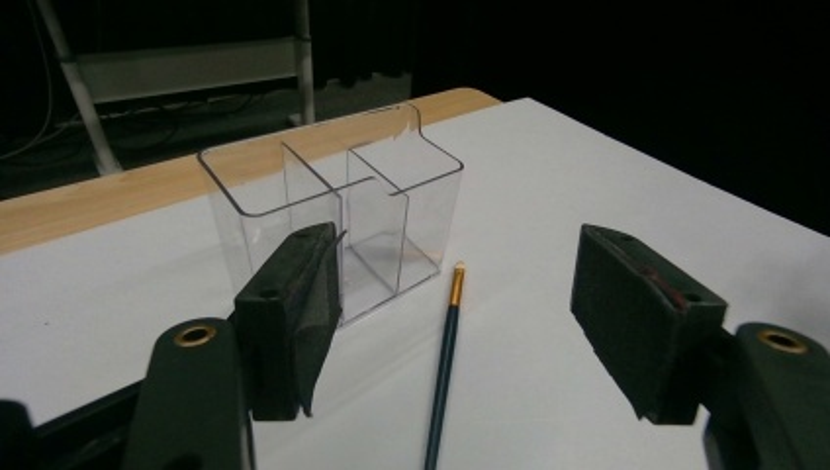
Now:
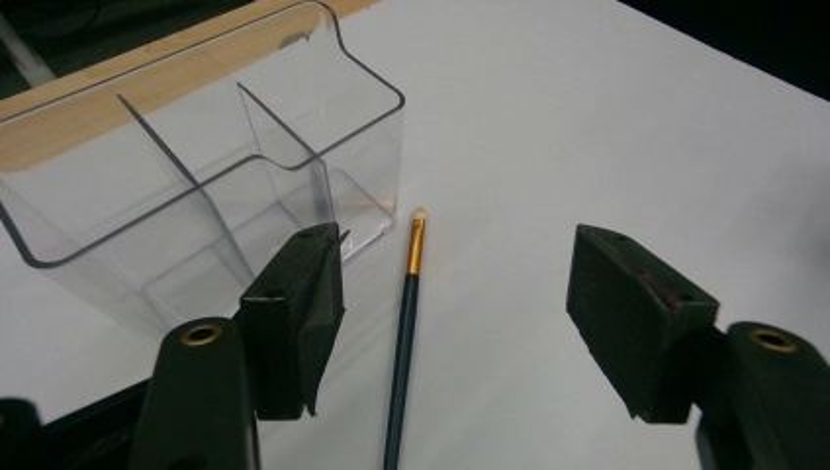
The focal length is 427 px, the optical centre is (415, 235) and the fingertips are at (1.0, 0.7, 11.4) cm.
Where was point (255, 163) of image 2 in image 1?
[370, 183]
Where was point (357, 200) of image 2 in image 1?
[411, 252]
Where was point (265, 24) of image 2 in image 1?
[373, 117]
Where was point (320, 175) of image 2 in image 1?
[402, 206]
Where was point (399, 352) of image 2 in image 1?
[442, 361]
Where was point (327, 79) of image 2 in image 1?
[406, 155]
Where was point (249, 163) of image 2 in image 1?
[366, 182]
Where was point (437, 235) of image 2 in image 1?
[473, 284]
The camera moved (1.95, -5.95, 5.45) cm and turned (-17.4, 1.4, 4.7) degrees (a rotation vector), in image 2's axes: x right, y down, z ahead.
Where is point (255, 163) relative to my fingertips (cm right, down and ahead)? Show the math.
In image 1: (370, 183)
Lens distortion: small
With the camera's turn undone = (370, 183) rotated by (17.4, -1.4, -4.7) degrees = (345, 46)
Shift in y = 46 - 163 = -117 px
Pixels from centre = 46 - 235 = -189 px
Depth = (focal length * move down - pixels from centre * move ahead) / shift = (427 * (-5.95) - (-189) * 5.45) / (-117) = (-2540.65 - (-1030.05)) / (-117) = -1510.6 / (-117) = 12.9 cm
Right of the camera = (x - centre x) * depth / focal length = (255 - 415) * 12.9 / 427 = -4.8 cm
Down from the camera = (y - centre y) * depth / focal length = (163 - 235) * 12.9 / 427 = -2.2 cm
From the fingertips = (right, down, depth) - fingertips = (-4.8, -2.2, 12.9) - (1.0, 0.7, 11.4) = (-5.8, -2.9, 1.5) cm
Between the fingers? no
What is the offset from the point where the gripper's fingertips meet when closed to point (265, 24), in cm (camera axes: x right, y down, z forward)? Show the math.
In image 1: (373, 117)
Lens distortion: small
With the camera's turn undone = (373, 117) rotated by (17.4, -1.4, -4.7) degrees = (339, -36)
Shift in x = 339 - 265 = 74 px
Pixels from centre = 339 - 415 = -76 px
Depth = (focal length * move right - pixels from centre * move ahead) / shift = (427 * 1.95 - (-76) * 5.45) / 74 = (832.65 - (-414.2)) / 74 = 1246.85 / 74 = 16.8 cm
Right of the camera = (x - centre x) * depth / focal length = (265 - 415) * 16.8 / 427 = -5.9 cm
Down from the camera = (y - centre y) * depth / focal length = (24 - 235) * 16.8 / 427 = -8.3 cm
From the fingertips = (right, down, depth) - fingertips = (-5.9, -8.3, 16.8) - (1.0, 0.7, 11.4) = (-6.9, -9.0, 5.4) cm
Between the fingers? no
